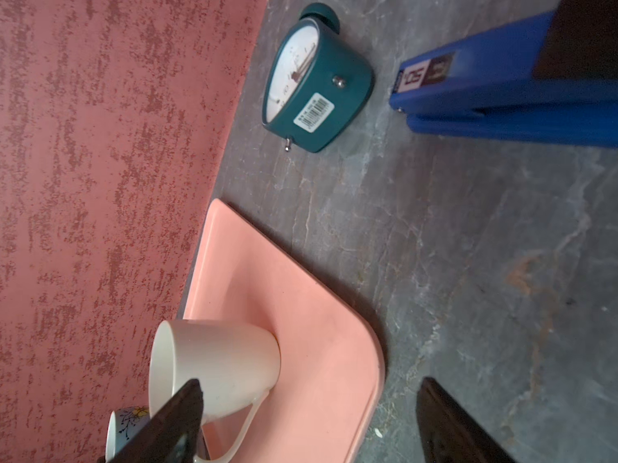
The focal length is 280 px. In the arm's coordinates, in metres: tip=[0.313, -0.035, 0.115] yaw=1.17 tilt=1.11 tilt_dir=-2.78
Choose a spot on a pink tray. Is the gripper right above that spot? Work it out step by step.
Pink tray: pixel (252, 285)
Spot straight below the gripper: (452, 362)
Offset right in the image ≈ -0.227 m
Offset up in the image ≈ 0.053 m
Image right, in the arm's axes = (cos(yaw), sin(yaw)) = (cos(1.17), sin(1.17)) = (0.390, 0.921)
Image up, in the arm's axes = (-sin(yaw), cos(yaw)) = (-0.921, 0.390)
Move = offset right × image right + offset up × image up = -0.227 × (0.390, 0.921) + 0.053 × (-0.921, 0.390) = (-0.137, -0.188) m
Target = tip + move = (0.313, -0.035) + (-0.137, -0.188) = (0.176, -0.223) m
Distance to move = √((-0.137)² + (-0.188)²) = 0.233 m
Lined up (within 0.02 m)? 0.233 ≥ 0.02, so no
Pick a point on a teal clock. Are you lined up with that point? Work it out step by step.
Teal clock: pixel (320, 80)
Spot straight below the gripper: (452, 362)
Offset right in the image ≈ -0.045 m
Offset up in the image ≈ 0.175 m
Image right, in the arm's axes = (cos(yaw), sin(yaw)) = (cos(1.17), sin(1.17)) = (0.390, 0.921)
Image up, in the arm's axes = (-sin(yaw), cos(yaw)) = (-0.921, 0.390)
Move = offset right × image right + offset up × image up = -0.045 × (0.390, 0.921) + 0.175 × (-0.921, 0.390) = (-0.179, 0.027) m
Target = tip + move = (0.313, -0.035) + (-0.179, 0.027) = (0.134, -0.008) m
Distance to move = √((-0.179)² + 0.027²) = 0.181 m
Lined up (within 0.02 m)? 0.181 ≥ 0.02, so no
